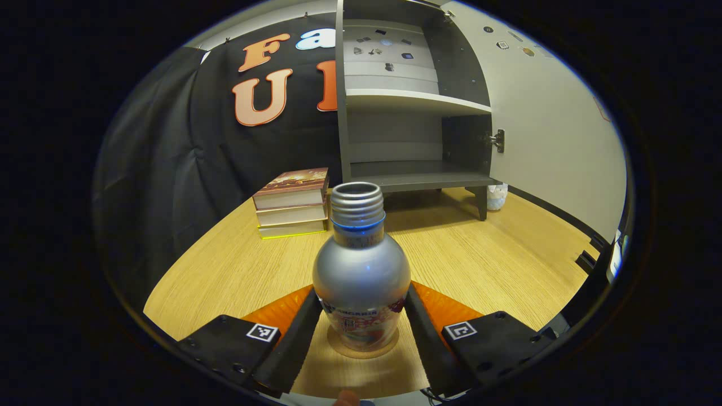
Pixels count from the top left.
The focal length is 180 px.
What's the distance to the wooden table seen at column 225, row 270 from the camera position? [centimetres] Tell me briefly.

About 29.3 cm.

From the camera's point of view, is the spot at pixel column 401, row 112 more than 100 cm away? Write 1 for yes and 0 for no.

0

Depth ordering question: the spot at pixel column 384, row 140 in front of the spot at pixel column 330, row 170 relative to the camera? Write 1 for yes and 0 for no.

1

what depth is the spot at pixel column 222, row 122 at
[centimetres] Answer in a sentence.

The spot at pixel column 222, row 122 sits about 63.6 cm away.

